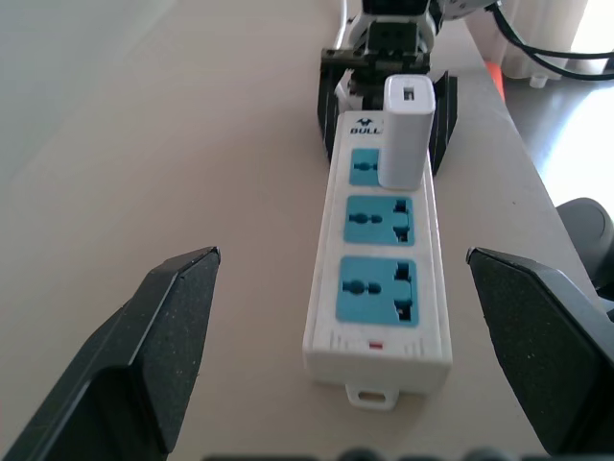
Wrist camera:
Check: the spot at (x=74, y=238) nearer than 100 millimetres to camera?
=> No.
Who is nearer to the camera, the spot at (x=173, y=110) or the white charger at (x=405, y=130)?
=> The white charger at (x=405, y=130).
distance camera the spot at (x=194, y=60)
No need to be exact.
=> 419 millimetres.
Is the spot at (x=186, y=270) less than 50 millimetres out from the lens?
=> No.
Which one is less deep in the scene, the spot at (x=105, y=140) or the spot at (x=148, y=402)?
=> The spot at (x=148, y=402).
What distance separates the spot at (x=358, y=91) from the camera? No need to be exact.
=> 278 millimetres.
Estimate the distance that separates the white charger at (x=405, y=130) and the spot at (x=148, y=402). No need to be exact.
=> 143 millimetres.
